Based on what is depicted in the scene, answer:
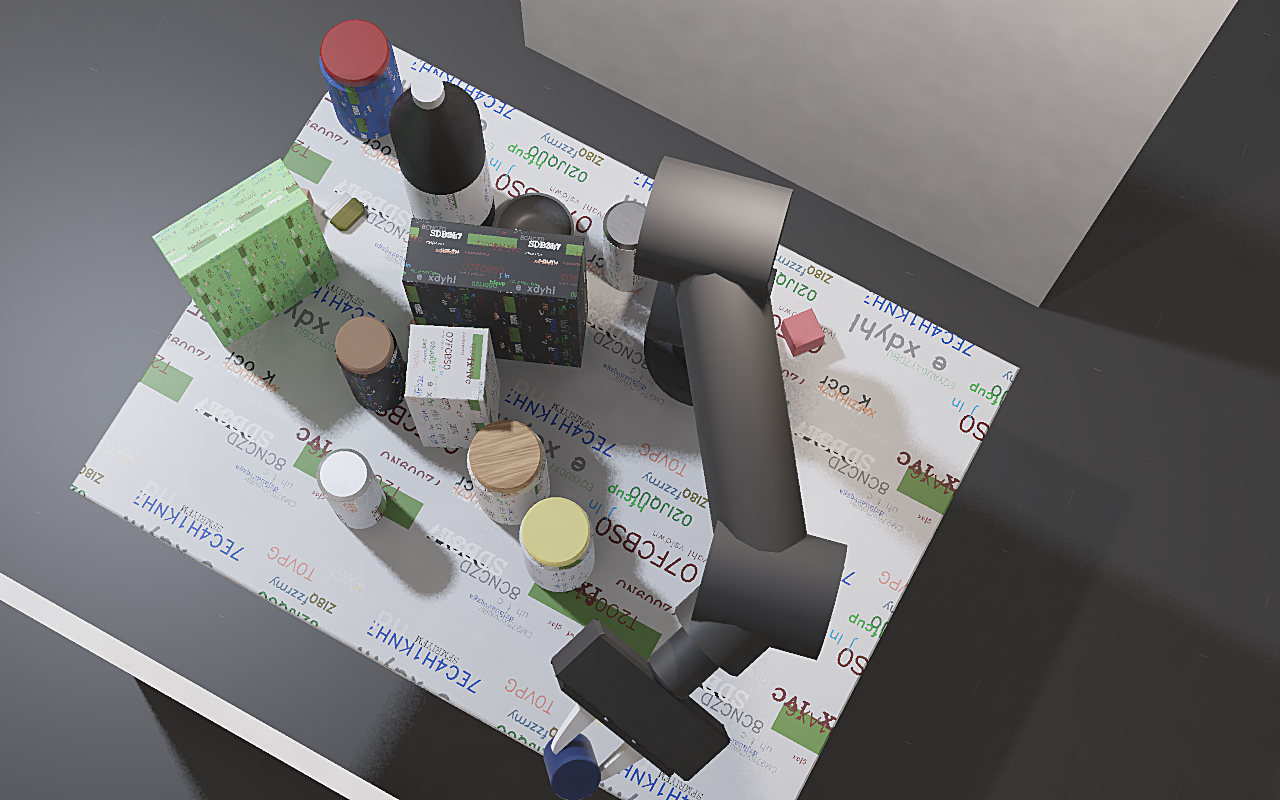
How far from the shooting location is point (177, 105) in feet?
9.125

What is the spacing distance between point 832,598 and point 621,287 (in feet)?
2.019

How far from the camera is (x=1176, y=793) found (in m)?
2.531

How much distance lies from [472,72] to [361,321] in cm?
98.1

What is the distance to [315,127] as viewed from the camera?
6.945 feet

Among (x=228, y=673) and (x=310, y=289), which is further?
(x=228, y=673)

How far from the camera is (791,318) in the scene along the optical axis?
2.028m

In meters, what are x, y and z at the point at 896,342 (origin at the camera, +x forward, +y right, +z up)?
(2.057, 0.271, 0.061)

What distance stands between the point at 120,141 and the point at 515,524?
110.4cm

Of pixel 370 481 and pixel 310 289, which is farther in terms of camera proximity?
pixel 310 289

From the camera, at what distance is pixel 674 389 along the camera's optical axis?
2006 millimetres

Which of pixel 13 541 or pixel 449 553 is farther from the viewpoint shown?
pixel 13 541

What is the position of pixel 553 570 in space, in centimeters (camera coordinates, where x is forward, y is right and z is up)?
(186.7, -8.3, -16.4)

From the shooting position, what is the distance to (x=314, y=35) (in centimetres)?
281.4

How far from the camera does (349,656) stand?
2568 mm

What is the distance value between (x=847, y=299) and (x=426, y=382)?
488 millimetres

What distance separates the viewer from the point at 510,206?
2.071m
